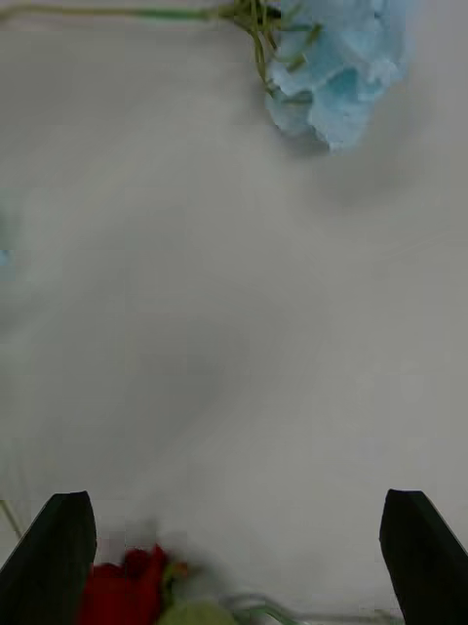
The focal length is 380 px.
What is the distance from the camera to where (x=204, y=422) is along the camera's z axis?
253 mm

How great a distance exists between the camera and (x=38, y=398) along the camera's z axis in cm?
27.4

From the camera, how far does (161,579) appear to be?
0.247m

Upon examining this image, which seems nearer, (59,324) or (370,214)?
(370,214)

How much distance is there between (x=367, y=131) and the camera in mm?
231

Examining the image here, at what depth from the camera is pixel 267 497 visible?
24.7cm

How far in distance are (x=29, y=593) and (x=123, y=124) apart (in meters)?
0.259

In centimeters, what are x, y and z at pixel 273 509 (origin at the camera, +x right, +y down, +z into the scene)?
(2.9, 12.7, 24.7)

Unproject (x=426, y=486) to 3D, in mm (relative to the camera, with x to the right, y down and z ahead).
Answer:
(120, 105, 230)

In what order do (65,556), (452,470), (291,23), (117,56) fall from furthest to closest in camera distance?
(117,56)
(452,470)
(291,23)
(65,556)

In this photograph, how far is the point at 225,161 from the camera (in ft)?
0.806

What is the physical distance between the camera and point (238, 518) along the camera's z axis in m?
0.251

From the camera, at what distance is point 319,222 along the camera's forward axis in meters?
0.237

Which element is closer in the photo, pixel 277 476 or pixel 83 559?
pixel 83 559

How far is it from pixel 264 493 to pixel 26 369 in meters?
0.187

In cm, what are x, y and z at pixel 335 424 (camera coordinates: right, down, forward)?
(6.7, 6.9, 23.9)

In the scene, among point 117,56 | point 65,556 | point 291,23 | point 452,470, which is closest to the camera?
point 65,556

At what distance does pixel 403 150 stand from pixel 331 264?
7.9 centimetres

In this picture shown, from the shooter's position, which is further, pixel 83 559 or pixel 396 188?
pixel 396 188

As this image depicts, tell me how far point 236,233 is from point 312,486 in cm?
16.8

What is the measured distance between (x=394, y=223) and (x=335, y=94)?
8.1cm

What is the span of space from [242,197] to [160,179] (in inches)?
2.23

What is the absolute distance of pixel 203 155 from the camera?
0.248 m
